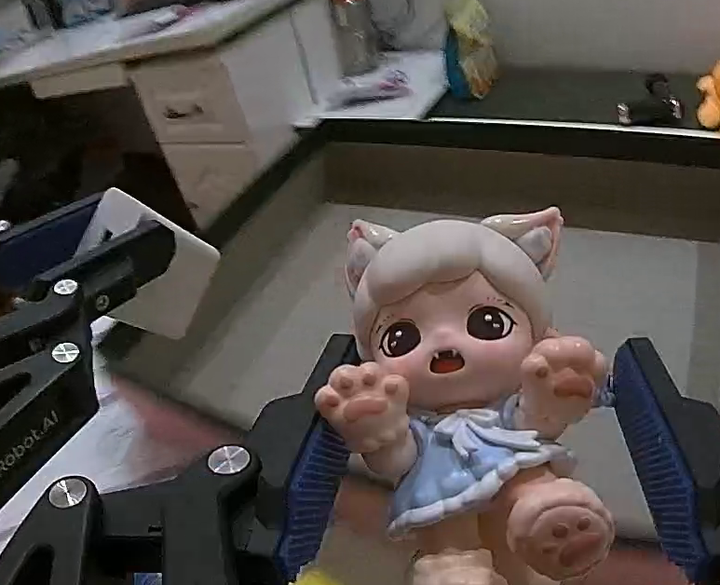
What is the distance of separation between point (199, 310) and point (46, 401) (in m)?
0.213

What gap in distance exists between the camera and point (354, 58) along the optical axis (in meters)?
1.331

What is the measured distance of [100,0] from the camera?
1785 mm

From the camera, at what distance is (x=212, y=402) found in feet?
0.965

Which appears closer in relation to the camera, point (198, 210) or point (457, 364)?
point (457, 364)

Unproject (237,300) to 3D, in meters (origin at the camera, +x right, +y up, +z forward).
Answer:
(-0.075, -0.006, 0.345)

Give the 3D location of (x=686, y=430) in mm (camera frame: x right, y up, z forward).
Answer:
(47, -23, 75)

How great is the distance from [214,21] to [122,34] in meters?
0.429

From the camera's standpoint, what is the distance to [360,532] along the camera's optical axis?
22.5 cm

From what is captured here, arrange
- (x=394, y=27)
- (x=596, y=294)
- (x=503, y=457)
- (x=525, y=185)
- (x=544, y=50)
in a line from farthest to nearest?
(x=394, y=27), (x=544, y=50), (x=525, y=185), (x=596, y=294), (x=503, y=457)

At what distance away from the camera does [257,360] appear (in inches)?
12.24

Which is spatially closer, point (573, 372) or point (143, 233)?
point (573, 372)

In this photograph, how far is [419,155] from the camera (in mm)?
367

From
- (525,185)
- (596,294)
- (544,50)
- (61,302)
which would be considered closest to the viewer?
(61,302)

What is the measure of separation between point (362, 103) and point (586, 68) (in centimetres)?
53.0

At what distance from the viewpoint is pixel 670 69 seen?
1085 mm

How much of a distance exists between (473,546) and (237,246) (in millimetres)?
274

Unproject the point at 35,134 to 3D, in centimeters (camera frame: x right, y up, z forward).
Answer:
(-117.9, 49.0, 175.5)

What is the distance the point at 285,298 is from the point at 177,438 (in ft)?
0.364

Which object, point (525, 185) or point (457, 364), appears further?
point (525, 185)

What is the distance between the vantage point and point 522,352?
0.110 meters

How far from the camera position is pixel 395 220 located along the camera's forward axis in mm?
373

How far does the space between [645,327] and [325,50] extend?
1.207m
